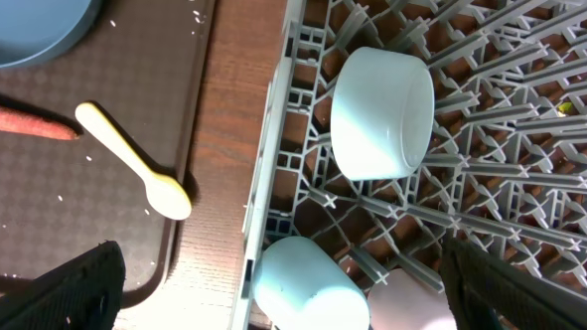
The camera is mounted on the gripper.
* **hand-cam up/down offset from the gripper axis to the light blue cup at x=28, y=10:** 7 centimeters up
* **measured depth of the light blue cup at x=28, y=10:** 33 centimeters
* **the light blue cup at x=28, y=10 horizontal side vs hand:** left
